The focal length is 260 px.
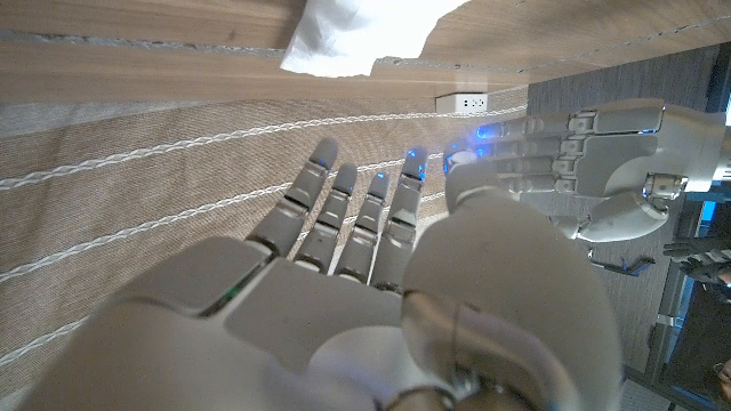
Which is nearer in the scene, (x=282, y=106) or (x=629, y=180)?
(x=629, y=180)

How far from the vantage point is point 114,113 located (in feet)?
1.251

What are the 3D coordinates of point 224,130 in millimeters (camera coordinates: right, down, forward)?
(-260, -139, 457)

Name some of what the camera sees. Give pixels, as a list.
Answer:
- tissue (344,35)

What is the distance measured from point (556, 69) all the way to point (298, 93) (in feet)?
1.623

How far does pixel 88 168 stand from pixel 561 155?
0.629 metres

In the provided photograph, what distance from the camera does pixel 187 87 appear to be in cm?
33.3

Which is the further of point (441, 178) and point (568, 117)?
point (441, 178)

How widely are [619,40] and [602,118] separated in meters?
0.204

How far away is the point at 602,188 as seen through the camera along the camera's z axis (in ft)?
0.847

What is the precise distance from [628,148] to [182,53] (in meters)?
0.415

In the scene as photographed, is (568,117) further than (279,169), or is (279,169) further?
(279,169)

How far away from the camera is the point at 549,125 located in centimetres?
27.1

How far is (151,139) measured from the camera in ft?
1.340

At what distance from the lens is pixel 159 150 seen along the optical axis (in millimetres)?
416

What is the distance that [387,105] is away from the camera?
24.11 inches

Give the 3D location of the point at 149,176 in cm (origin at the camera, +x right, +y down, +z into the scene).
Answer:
(-35.9, -5.8, 41.5)

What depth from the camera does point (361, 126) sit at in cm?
58.5
